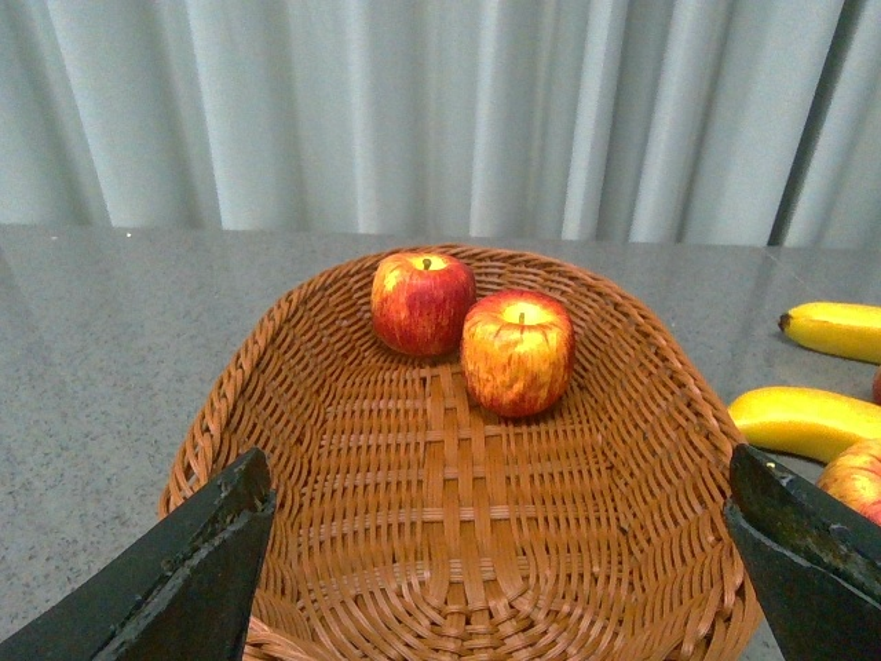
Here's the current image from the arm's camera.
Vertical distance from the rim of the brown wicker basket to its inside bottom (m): 0.057
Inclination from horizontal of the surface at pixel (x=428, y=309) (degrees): 73
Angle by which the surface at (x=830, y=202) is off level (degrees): 87
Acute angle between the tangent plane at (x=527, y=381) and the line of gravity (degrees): 2
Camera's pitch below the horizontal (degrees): 29
